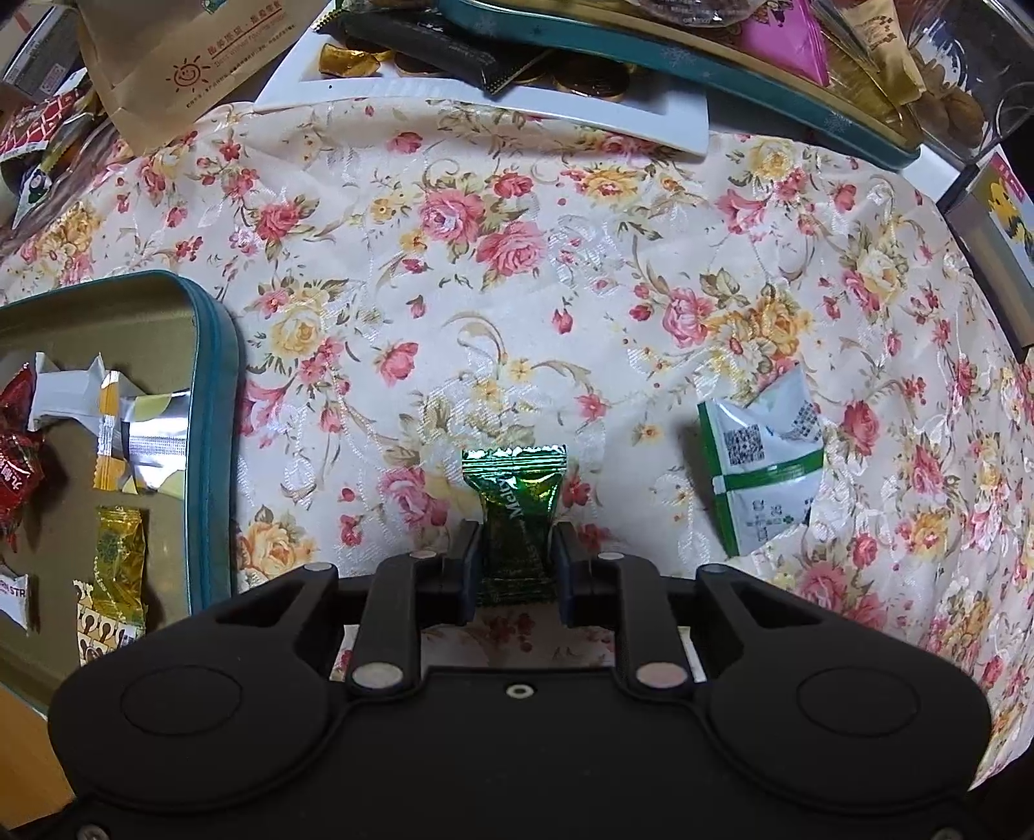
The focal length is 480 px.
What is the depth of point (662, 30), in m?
0.149
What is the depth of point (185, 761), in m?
0.035
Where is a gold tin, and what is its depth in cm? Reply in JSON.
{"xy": [213, 452], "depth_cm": 14.4}
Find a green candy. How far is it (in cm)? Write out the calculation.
Position in the image: (517, 510)
Edges: (513, 448), (524, 602)
Span in pixels = √((524 - 513)² + (602 - 448)²) = 154 px
True span ≈ 4.8 cm
Depth = focal length · true span / span in pixels = 480 · 4.8 / 154 = 15.0 cm
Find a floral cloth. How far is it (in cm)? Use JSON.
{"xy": [517, 258], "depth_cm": 18.0}
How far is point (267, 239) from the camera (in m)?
0.178
